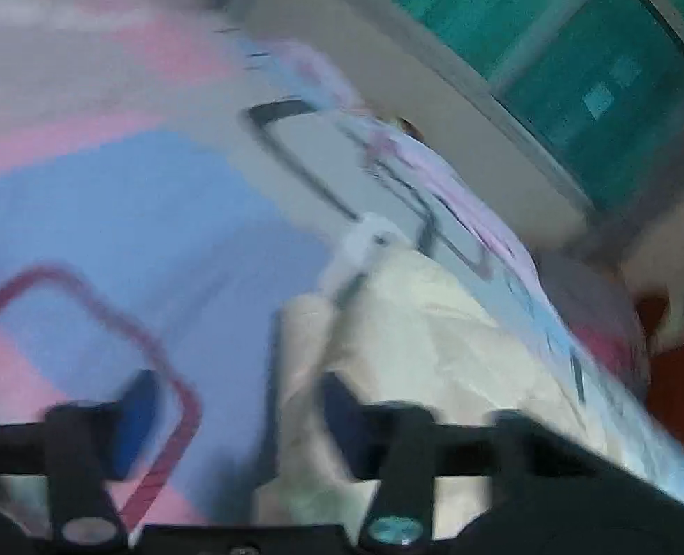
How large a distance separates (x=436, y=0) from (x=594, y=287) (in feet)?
4.080

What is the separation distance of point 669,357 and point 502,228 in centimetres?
125.6

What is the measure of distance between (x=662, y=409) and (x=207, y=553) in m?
1.976

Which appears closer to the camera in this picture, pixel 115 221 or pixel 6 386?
pixel 6 386

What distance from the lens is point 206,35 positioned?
52.2 cm

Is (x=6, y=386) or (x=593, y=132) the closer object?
(x=6, y=386)

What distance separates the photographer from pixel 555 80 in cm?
190.8

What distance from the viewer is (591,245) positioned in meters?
2.066

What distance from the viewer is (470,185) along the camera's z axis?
2077 mm

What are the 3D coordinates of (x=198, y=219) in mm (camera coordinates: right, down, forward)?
(-79, -32, 281)

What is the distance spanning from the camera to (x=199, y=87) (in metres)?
0.404

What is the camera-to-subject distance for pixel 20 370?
14.9 centimetres

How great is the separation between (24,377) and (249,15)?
201.6 cm

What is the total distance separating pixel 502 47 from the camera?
6.177 ft

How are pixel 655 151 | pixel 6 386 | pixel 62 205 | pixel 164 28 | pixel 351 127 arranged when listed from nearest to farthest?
1. pixel 6 386
2. pixel 62 205
3. pixel 164 28
4. pixel 351 127
5. pixel 655 151

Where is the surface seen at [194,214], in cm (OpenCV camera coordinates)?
(-8.1, -3.5, 28.1)

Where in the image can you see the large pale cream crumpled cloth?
(431, 345)

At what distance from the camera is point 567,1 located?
5.777 ft
